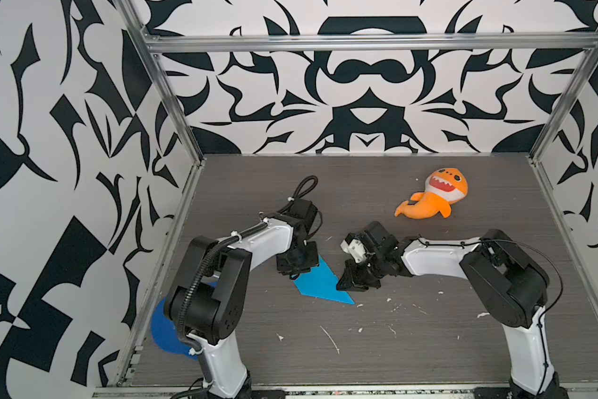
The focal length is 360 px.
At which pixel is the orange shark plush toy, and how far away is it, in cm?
(443, 186), 104.8 cm
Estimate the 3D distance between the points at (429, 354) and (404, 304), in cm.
12.7
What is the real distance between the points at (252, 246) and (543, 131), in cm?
107.3
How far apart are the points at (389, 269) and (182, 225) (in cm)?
69.8
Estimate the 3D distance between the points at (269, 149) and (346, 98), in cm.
34.7
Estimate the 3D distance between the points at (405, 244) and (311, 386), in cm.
38.3
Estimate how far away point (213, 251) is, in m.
0.542
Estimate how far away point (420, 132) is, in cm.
123.2
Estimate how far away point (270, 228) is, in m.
0.656
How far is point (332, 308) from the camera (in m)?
0.905
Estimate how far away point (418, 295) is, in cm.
91.7
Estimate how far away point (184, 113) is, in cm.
115.5
